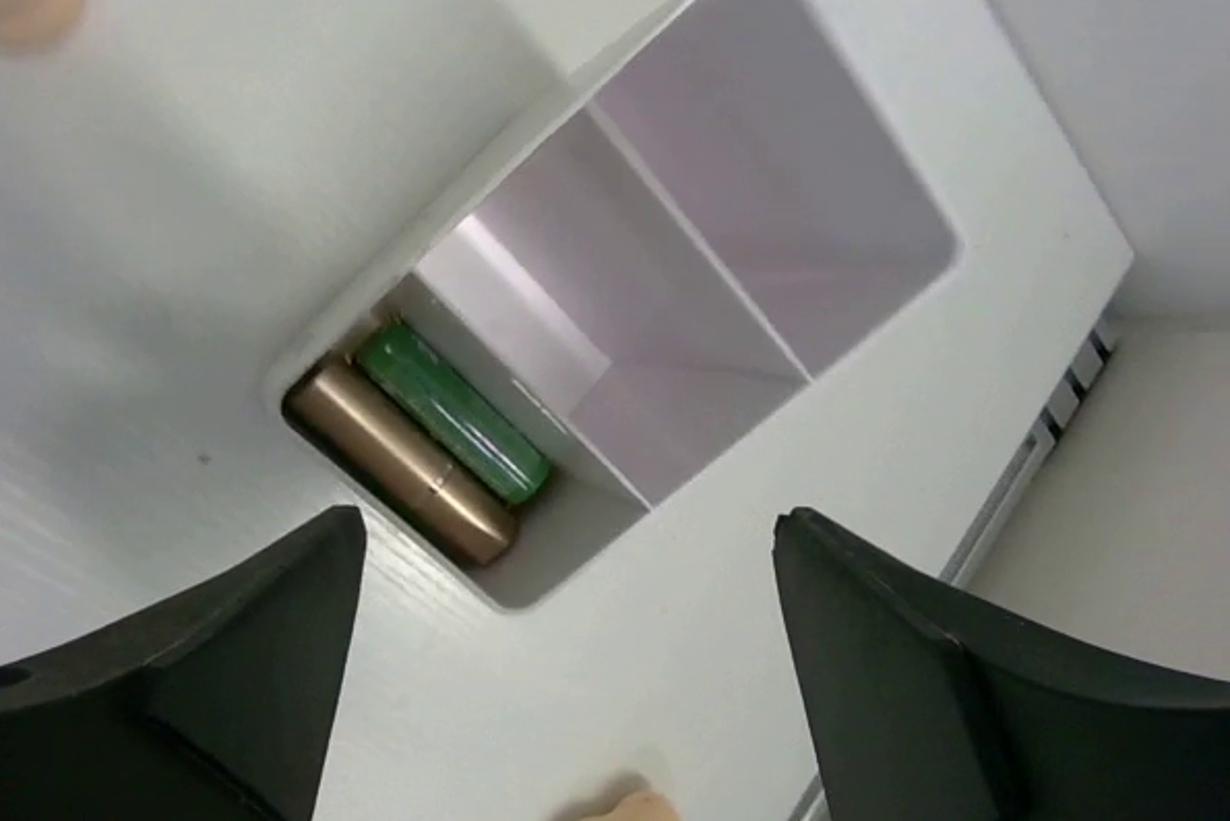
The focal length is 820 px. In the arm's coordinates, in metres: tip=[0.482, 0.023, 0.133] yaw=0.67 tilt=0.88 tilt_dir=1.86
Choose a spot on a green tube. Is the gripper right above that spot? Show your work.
Green tube: at (395, 358)
Spot straight below the gripper: (422, 462)
Error right in the picture ≈ -0.008 m
Error up in the picture ≈ 0.030 m
Picture right, in the arm's axes = (cos(yaw), sin(yaw)) = (cos(0.67), sin(0.67)) = (0.784, 0.621)
Picture up, in the arm's axes = (-sin(yaw), cos(yaw)) = (-0.621, 0.784)
Move = error right × picture right + error up × picture up = -0.008 × (0.784, 0.621) + 0.030 × (-0.621, 0.784) = (-0.025, 0.019) m
Target = tip + move = (0.482, 0.023) + (-0.025, 0.019) = (0.457, 0.042) m
Length of the move = √((-0.025)² + 0.019²) = 0.031 m
Lined up (within 0.02 m)? 0.031 ≥ 0.02, so no
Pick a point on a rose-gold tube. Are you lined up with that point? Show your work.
Rose-gold tube: at (335, 404)
Spot straight below the gripper: (422, 462)
Error right in the picture ≈ -0.026 m
Error up in the picture ≈ 0.018 m
Picture right, in the arm's axes = (cos(yaw), sin(yaw)) = (cos(0.67), sin(0.67)) = (0.784, 0.621)
Picture up, in the arm's axes = (-sin(yaw), cos(yaw)) = (-0.621, 0.784)
Move = error right × picture right + error up × picture up = -0.026 × (0.784, 0.621) + 0.018 × (-0.621, 0.784) = (-0.032, -0.002) m
Target = tip + move = (0.482, 0.023) + (-0.032, -0.002) = (0.450, 0.021) m
Length of the move = √((-0.032)² + (-0.002)²) = 0.032 m
Lined up (within 0.02 m)? 0.032 ≥ 0.02, so no
